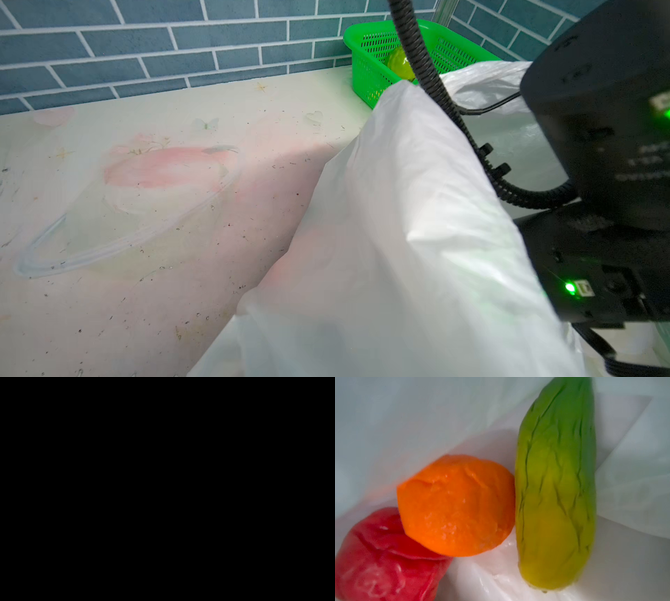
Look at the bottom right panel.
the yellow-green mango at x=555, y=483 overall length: 0.111 m
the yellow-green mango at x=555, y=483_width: 0.044 m
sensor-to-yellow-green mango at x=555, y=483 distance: 0.096 m
